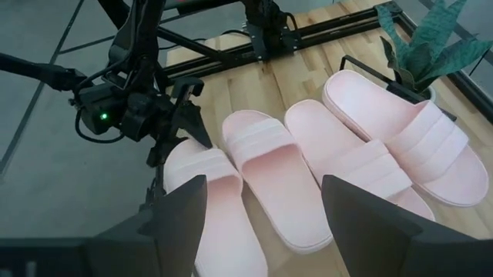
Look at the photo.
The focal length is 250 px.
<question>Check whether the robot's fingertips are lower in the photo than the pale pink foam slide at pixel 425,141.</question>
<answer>yes</answer>
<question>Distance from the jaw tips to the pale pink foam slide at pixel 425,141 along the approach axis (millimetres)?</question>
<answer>202 mm</answer>
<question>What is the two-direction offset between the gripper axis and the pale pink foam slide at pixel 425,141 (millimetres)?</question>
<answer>221 mm right, 56 mm down</answer>
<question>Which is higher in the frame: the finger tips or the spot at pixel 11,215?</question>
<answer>the finger tips</answer>
